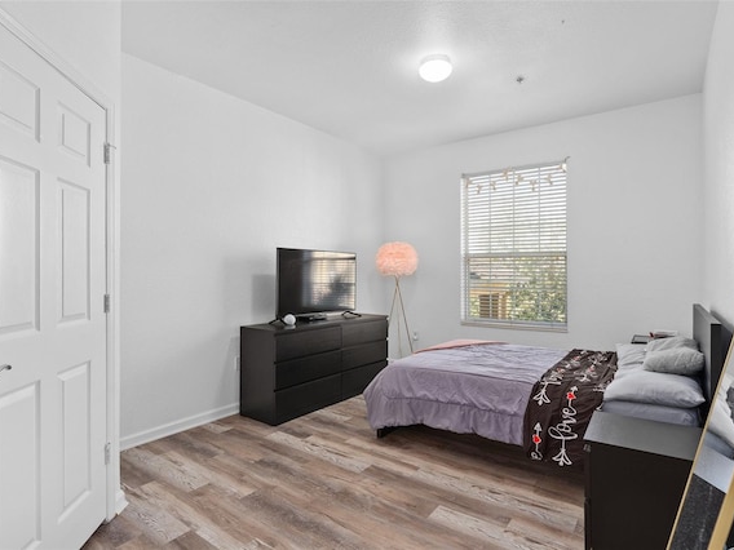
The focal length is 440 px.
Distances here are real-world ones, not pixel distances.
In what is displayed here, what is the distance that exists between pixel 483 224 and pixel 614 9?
8.83 feet

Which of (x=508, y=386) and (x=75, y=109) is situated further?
(x=508, y=386)

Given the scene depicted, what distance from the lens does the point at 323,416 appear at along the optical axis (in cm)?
386

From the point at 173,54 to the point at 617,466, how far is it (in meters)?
3.68

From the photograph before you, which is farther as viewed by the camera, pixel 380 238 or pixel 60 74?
pixel 380 238

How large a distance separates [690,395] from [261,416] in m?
3.01

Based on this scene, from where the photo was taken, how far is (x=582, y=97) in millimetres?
3885

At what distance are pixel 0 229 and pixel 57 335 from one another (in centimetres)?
51

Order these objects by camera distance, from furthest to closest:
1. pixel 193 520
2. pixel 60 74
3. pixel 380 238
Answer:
pixel 380 238 → pixel 193 520 → pixel 60 74

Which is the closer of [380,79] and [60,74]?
[60,74]

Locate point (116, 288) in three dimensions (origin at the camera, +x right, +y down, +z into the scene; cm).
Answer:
(-132, 7, 234)

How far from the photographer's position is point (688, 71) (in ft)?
11.1

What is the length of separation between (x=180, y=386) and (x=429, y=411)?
200cm

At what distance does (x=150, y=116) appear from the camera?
11.0ft

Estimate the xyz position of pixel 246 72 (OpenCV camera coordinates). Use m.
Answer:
(-0.95, -1.59, 3.47)

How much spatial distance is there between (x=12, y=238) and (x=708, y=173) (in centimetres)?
427

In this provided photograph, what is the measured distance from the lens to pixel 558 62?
3248 mm

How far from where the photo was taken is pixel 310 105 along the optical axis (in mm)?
4128

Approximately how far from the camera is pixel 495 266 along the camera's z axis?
5.00 m

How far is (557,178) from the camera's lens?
4557 mm

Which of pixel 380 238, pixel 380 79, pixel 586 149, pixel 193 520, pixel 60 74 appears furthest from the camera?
pixel 380 238

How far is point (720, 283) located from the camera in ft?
8.57

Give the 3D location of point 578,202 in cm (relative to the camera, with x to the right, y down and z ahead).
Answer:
(216, -75, 443)
